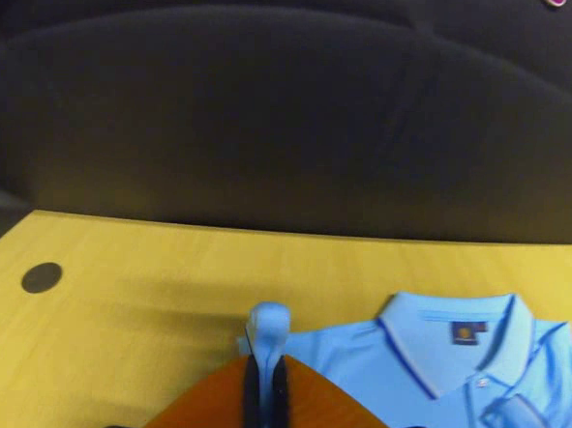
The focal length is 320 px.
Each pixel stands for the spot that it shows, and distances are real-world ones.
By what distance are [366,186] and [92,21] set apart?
0.269 meters

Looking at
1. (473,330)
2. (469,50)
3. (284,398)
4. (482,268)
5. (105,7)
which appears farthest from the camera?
(482,268)

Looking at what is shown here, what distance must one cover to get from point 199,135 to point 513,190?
297 mm

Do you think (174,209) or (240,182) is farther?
(174,209)

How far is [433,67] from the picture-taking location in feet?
0.577

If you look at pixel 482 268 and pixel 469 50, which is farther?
pixel 482 268

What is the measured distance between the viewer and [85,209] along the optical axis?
12.58 inches

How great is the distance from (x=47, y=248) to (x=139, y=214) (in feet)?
0.413

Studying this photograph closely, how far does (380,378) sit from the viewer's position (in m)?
0.185

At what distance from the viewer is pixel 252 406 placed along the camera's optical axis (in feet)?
0.288

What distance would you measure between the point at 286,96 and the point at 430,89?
0.339 feet

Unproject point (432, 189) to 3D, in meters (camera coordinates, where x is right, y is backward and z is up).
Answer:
(0.133, -0.262, 0.025)

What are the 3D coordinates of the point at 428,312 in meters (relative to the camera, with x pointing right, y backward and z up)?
(0.122, -0.235, -0.094)

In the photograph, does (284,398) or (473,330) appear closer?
(284,398)

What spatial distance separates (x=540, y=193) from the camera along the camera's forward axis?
0.248 meters

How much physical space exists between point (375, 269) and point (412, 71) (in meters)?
0.201

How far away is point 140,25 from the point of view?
0.154 metres

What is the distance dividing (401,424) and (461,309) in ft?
0.437

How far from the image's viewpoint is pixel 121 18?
0.148 metres

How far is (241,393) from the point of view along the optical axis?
9.7 cm

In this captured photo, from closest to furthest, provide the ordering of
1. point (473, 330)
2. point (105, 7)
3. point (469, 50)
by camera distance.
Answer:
point (105, 7) < point (469, 50) < point (473, 330)

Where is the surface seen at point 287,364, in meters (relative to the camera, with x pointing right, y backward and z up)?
(0.001, -0.126, -0.077)

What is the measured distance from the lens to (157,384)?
169 mm
